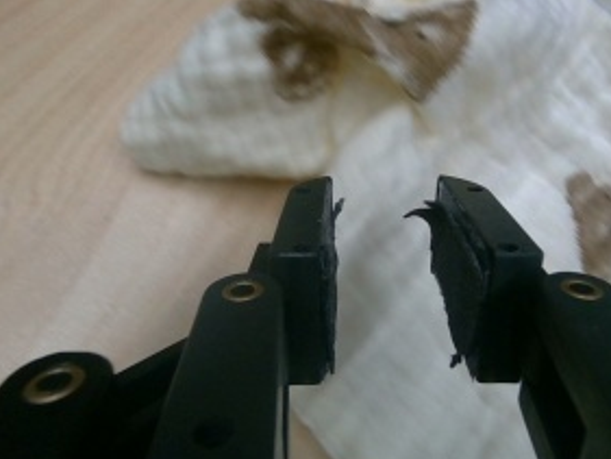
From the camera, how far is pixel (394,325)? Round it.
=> 6 in
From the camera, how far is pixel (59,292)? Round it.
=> 6 in
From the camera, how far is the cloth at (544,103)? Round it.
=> 7 in
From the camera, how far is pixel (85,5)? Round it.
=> 7 in
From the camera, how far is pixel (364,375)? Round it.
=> 6 in
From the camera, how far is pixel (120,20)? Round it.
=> 7 in
